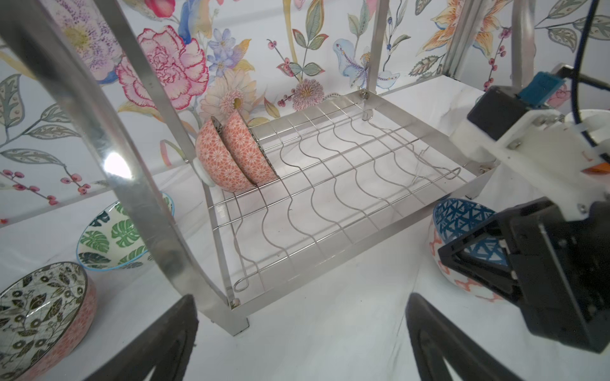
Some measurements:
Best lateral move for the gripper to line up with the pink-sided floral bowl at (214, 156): left.
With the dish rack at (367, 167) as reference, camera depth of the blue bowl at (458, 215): closer.
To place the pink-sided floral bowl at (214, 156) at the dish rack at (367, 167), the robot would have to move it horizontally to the right in the image.
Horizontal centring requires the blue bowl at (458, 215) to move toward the left.
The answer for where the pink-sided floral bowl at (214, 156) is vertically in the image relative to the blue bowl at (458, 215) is up.
